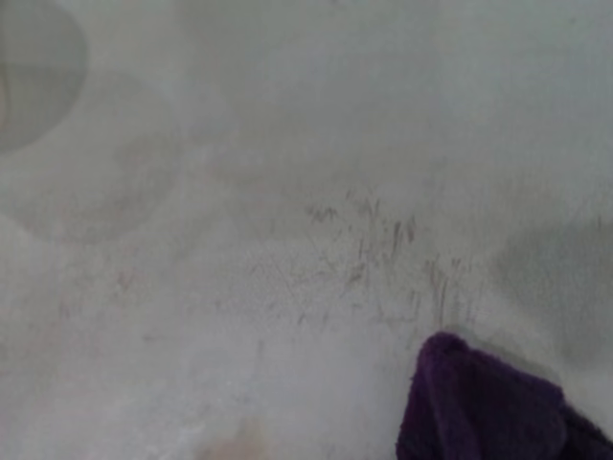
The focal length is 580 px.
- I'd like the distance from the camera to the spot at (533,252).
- 8 inches.
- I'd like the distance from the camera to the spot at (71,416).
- 8 inches.
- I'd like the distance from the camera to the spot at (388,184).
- 9 inches.
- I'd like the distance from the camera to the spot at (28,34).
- 10 inches.
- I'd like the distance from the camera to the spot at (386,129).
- 9 inches.
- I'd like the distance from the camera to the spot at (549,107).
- 9 inches.
